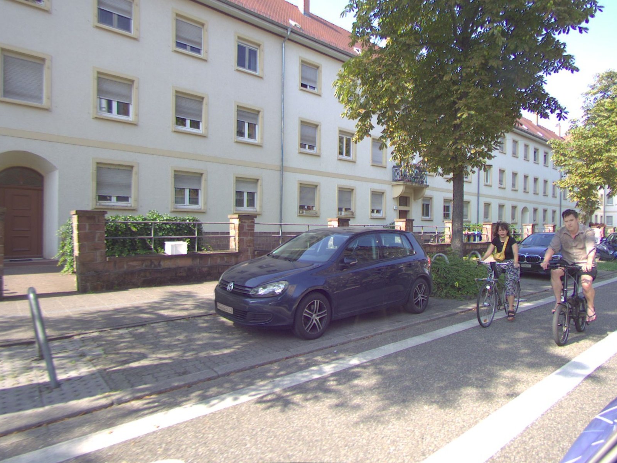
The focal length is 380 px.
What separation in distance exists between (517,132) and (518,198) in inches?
228

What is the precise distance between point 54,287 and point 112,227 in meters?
1.63

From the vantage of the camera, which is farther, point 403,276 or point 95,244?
point 95,244

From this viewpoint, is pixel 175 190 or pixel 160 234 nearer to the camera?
pixel 160 234

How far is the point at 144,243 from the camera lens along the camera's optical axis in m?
8.85

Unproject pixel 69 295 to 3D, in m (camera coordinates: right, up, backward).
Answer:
(-4.53, -1.17, -7.18)

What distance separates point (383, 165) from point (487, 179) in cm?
1396

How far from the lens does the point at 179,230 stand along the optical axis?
9.39 metres

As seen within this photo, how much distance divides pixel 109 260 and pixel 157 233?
135cm

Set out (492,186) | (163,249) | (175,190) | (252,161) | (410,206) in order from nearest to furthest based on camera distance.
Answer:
(163,249) < (175,190) < (252,161) < (410,206) < (492,186)

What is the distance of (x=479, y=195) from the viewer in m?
31.0

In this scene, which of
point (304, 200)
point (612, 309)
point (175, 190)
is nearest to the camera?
point (612, 309)

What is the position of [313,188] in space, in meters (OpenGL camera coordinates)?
(0.25, 2.13, -19.68)

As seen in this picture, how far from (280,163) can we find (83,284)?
11.8 meters

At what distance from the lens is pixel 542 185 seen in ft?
131

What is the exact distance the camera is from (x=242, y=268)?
223 inches

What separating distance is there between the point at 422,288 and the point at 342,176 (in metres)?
14.3

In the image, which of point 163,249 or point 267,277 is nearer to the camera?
point 267,277

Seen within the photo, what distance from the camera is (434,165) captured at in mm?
9408

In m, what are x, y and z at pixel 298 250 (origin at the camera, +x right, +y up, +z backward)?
(-0.16, -0.29, -6.10)

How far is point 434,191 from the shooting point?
2677 centimetres

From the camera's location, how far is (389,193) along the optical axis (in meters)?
23.5

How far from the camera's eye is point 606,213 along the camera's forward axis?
184 feet
